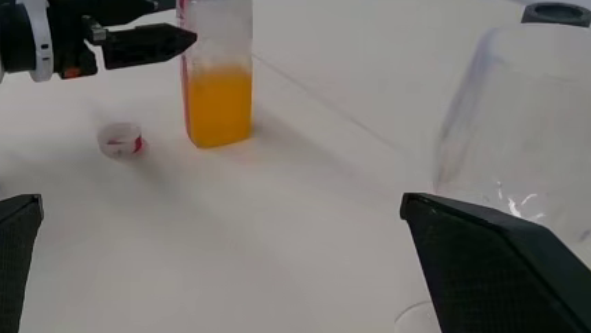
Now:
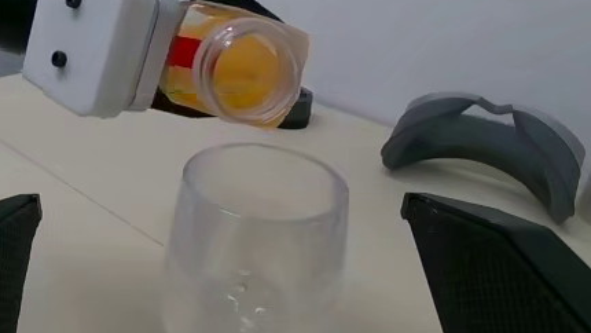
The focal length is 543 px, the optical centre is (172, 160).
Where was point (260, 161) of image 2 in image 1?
[561, 36]
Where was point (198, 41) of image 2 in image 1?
moved
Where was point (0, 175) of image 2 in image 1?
hidden
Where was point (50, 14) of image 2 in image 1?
moved
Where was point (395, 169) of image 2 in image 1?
out of view
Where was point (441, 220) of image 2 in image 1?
on the gripper
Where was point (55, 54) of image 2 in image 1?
moved
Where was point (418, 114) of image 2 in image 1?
out of view
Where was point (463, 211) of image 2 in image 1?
on the gripper
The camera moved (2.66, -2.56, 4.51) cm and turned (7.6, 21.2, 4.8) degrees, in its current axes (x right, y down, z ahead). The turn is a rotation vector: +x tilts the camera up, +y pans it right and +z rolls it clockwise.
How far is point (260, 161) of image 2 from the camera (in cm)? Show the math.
Same point in image 1: (561, 36)
Lens distortion: small
Without the rotation = (561, 36) rotated by (-7.6, -21.2, -4.8) degrees = (300, 105)
Shift in y = 105 - 161 = -56 px
Pixels from centre = 105 - 160 = -55 px
Depth = (focal length * move down - pixels from centre * move ahead) / shift = (543 * (-2.56) - (-55) * 4.51) / (-56) = (-1390.08 - (-248.05)) / (-56) = -1142.03 / (-56) = 20.4 cm
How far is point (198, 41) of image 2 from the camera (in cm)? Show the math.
Same point in image 1: it moved, so can't triangulate
Depth by eye: about 18.6 cm
